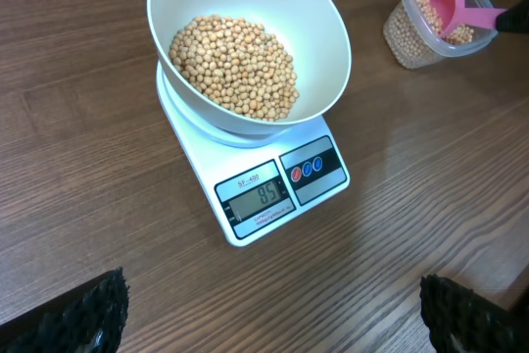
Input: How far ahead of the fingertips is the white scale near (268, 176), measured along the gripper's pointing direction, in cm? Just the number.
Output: 20.6
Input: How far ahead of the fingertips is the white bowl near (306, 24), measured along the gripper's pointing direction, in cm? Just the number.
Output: 27.1
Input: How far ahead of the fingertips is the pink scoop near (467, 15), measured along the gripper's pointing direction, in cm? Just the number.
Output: 35.2
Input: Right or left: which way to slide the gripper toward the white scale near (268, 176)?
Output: left
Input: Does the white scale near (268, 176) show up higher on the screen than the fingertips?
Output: yes
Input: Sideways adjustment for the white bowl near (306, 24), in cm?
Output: right 2.4
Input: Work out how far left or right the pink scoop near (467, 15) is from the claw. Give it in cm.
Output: right 22.2
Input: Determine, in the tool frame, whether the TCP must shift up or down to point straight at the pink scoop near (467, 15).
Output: up
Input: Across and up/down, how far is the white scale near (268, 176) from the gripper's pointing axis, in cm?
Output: left 1.2, down 6.2
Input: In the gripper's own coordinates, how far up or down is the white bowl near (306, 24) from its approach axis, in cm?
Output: up 7.0
